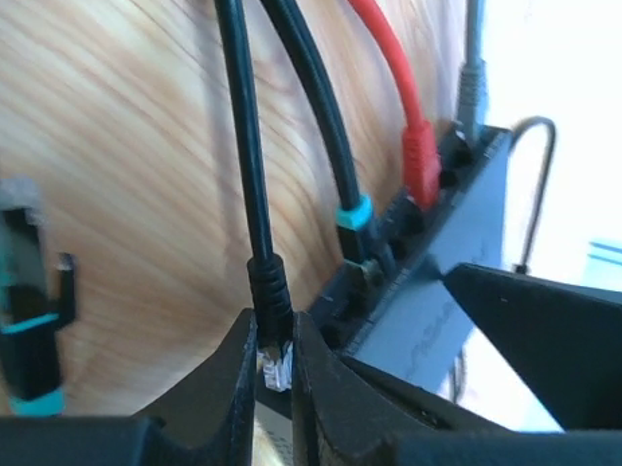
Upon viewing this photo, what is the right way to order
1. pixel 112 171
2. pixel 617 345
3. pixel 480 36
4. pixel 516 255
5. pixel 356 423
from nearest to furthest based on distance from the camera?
pixel 356 423 → pixel 112 171 → pixel 617 345 → pixel 480 36 → pixel 516 255

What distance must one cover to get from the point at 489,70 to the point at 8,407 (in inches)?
9.78

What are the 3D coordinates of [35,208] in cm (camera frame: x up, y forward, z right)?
(0.4, 9.1, -4.9)

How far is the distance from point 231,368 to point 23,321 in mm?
39

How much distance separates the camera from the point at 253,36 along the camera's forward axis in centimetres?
12.8

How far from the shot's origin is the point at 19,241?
87mm

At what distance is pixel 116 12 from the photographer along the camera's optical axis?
97 mm

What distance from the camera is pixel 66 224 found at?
99mm

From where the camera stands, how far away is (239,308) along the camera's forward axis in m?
0.151

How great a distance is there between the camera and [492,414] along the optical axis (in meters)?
0.539

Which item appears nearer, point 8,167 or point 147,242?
point 8,167

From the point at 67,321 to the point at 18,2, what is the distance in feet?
0.195

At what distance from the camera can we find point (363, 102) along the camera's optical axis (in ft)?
0.581

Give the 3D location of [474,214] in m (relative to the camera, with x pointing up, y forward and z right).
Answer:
(0.008, 0.223, 0.068)

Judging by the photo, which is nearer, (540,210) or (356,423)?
(356,423)

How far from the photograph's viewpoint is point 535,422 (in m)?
0.782

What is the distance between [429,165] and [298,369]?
108 millimetres

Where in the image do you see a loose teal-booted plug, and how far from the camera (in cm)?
(28, 314), 9.1 cm
